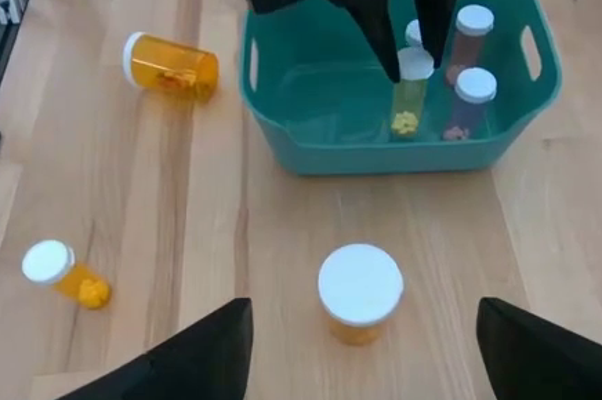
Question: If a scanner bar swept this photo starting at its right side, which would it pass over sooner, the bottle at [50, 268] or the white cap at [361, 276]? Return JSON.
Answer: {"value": "the white cap"}

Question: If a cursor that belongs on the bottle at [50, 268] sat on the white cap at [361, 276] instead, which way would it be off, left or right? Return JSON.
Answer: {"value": "right"}

